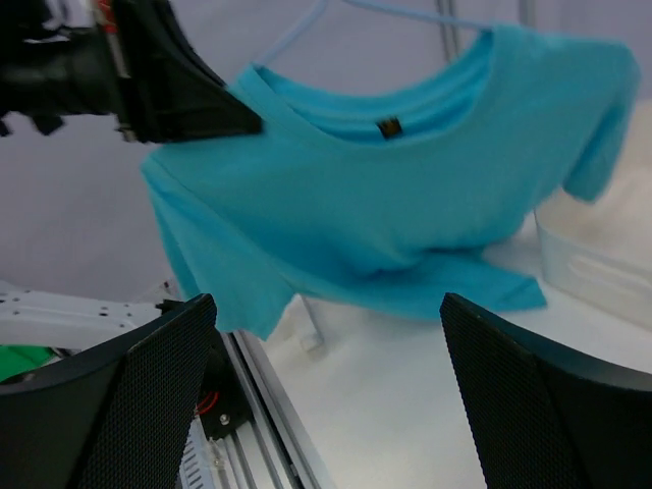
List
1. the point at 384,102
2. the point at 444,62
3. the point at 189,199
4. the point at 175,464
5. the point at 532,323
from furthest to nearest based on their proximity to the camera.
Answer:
1. the point at 444,62
2. the point at 532,323
3. the point at 189,199
4. the point at 384,102
5. the point at 175,464

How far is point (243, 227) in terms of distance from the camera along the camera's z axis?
0.383 m

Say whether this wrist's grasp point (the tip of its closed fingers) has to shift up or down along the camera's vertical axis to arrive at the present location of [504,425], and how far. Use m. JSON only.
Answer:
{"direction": "down", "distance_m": 0.023}

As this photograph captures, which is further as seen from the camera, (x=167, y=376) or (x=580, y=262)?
(x=580, y=262)

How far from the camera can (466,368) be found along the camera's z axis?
0.401 ft

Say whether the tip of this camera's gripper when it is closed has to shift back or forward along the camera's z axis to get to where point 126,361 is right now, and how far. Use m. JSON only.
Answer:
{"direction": "back", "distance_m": 0.063}

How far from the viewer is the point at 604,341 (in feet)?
1.535

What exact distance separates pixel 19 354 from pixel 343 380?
0.667 m

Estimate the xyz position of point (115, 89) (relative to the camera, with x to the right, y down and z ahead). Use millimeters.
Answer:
(-153, -114, 281)

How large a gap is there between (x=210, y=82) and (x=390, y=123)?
139 mm

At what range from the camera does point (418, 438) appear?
0.461m

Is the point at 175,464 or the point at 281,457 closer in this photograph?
the point at 175,464

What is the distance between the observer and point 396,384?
0.517m

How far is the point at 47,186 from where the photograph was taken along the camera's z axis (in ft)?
2.144

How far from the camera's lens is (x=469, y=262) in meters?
0.551

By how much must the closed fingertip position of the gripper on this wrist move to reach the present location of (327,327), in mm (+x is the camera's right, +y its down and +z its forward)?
(-2, 103, 475)

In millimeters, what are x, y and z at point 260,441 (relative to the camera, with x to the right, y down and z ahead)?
(-92, 254, 524)

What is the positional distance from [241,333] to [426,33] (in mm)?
715

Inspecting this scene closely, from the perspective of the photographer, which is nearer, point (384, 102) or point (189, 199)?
point (384, 102)

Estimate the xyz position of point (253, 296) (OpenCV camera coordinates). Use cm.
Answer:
(-8.4, 5.2, 43.5)

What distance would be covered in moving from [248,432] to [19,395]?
536 millimetres

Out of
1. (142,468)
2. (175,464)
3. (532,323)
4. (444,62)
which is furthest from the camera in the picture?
(444,62)

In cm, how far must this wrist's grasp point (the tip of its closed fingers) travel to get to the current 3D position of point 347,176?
22.0

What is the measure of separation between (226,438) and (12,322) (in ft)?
0.965

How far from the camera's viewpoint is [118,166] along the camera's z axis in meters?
0.689

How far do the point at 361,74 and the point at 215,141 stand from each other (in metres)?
0.586

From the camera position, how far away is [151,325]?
0.110 metres
